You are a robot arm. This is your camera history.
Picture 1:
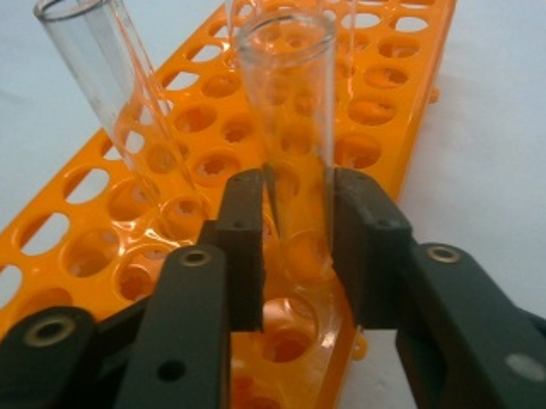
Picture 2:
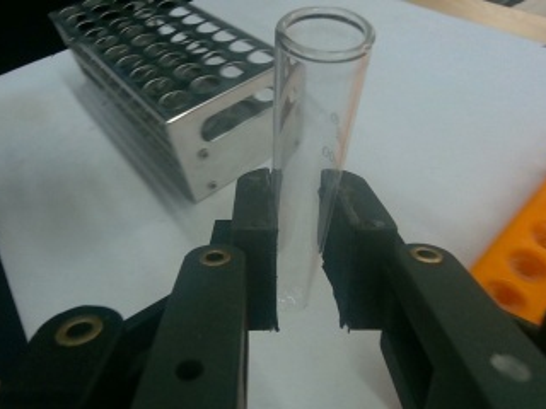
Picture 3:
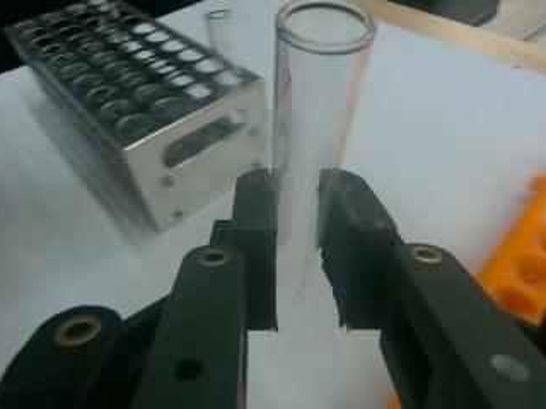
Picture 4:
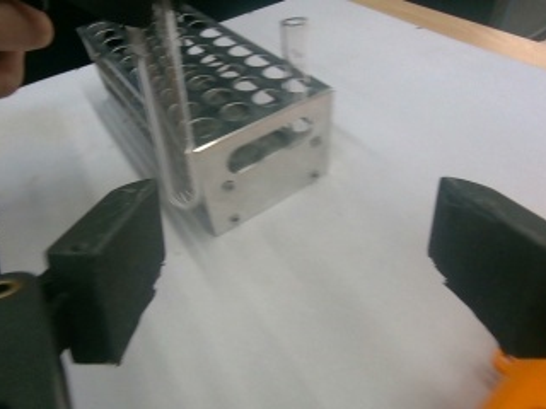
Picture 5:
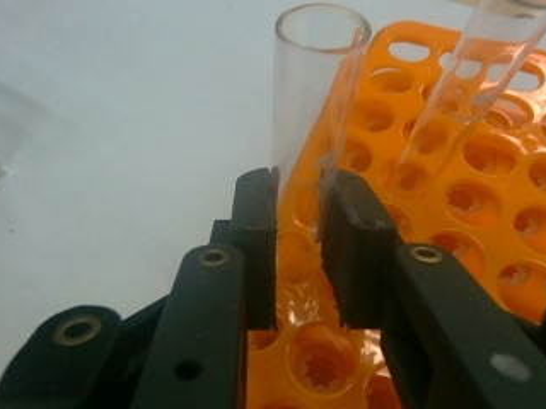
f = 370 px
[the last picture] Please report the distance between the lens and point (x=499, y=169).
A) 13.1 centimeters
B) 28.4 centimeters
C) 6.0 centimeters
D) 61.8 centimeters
A)
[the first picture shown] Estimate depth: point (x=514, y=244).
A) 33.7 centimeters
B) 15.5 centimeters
B)
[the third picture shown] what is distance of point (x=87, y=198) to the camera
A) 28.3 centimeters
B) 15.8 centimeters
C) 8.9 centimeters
A)
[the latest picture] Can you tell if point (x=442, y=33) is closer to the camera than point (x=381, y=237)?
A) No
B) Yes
A)
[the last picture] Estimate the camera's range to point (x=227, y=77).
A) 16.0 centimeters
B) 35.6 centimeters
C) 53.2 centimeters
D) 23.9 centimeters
D)
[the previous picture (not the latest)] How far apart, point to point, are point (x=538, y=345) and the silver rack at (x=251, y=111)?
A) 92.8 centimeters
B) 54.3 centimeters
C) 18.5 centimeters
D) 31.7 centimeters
C)
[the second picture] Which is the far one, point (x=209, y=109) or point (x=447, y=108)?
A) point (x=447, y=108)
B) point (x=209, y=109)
A)
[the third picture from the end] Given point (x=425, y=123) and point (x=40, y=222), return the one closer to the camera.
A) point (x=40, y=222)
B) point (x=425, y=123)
A)
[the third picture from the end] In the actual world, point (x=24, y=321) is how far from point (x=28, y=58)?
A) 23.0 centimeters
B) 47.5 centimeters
A)
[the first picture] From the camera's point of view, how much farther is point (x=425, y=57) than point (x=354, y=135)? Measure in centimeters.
2.4 centimeters
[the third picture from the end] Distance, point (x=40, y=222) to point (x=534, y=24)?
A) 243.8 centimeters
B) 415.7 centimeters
A)
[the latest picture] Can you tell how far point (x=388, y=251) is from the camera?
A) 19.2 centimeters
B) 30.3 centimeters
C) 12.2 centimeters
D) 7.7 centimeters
D)
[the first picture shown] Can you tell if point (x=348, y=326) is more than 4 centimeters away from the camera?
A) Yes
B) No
A)
